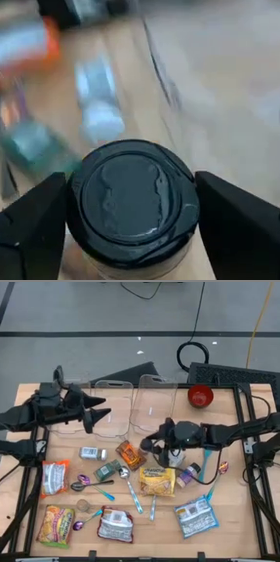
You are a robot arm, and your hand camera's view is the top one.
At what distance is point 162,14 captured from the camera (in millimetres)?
514

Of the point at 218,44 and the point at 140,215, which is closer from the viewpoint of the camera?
the point at 140,215

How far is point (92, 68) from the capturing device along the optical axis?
0.364 metres

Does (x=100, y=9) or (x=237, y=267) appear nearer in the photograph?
(x=237, y=267)

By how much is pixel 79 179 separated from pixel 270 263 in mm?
62

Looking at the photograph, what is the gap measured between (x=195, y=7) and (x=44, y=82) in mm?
275

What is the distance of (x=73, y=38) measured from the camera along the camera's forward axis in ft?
1.622

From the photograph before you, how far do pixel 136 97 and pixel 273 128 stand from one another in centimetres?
15.3

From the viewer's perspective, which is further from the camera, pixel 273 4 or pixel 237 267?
pixel 273 4

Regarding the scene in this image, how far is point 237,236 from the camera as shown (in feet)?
0.261

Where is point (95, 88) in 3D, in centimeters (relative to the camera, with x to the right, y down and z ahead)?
(-5.0, -5.6, 33.7)

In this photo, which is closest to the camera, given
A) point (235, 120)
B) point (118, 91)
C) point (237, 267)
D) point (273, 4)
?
point (237, 267)

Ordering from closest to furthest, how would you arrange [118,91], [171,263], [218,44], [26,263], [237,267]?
[26,263]
[237,267]
[171,263]
[118,91]
[218,44]

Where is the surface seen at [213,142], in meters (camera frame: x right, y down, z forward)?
(0.072, 0.002, 0.332)

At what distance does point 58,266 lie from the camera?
0.281ft

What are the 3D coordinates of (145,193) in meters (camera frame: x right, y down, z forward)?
(0.001, 0.017, 0.103)

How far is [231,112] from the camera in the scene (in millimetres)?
358

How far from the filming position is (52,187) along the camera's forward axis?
0.291 feet

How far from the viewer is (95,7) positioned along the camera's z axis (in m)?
0.513

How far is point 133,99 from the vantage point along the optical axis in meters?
0.386

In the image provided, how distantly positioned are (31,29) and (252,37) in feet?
1.030

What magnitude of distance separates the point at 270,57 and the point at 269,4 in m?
0.135

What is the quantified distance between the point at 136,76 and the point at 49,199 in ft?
1.149
